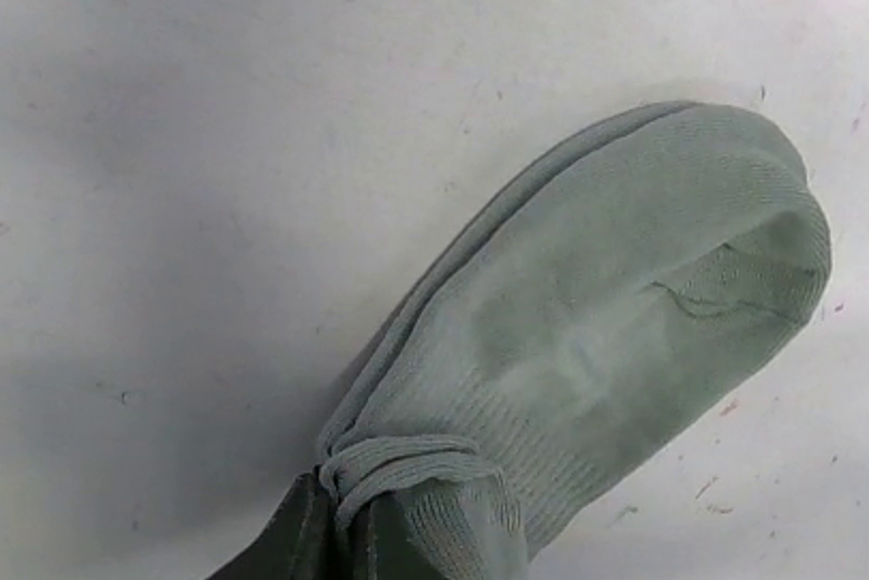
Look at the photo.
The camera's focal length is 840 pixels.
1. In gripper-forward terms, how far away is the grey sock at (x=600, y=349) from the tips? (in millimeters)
Around 39 millimeters.
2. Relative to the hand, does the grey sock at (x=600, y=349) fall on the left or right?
Right.
